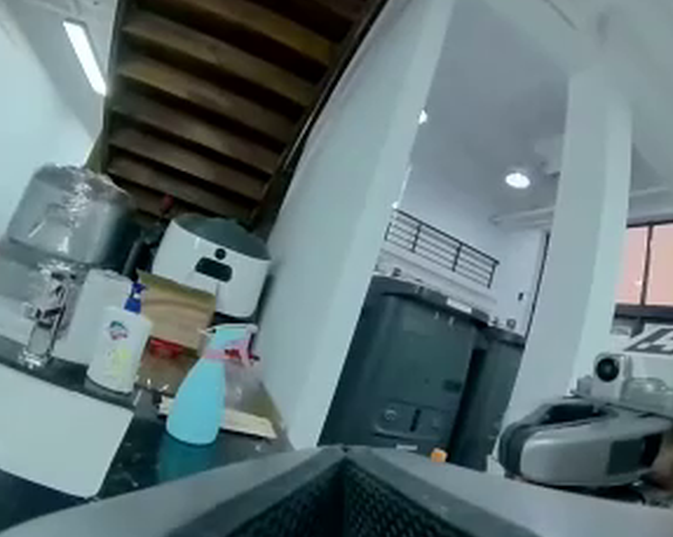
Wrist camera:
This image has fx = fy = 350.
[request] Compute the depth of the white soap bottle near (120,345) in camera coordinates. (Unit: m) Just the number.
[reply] 0.55
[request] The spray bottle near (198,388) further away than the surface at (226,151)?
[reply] Nope
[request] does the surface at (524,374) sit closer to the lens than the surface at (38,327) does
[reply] Nope
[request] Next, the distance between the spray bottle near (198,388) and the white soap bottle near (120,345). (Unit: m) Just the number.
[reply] 0.19
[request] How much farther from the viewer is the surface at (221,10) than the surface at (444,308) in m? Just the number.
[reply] 0.27
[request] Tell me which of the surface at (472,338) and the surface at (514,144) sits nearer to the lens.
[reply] surface at (472,338)
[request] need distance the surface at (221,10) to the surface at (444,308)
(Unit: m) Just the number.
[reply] 1.80
